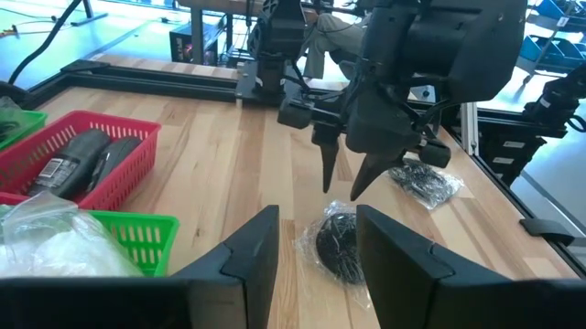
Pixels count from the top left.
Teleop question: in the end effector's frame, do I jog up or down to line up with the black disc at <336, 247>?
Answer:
down
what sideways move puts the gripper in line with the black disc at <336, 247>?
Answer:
right by 3.2 cm
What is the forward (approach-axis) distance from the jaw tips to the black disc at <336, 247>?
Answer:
16.0 cm
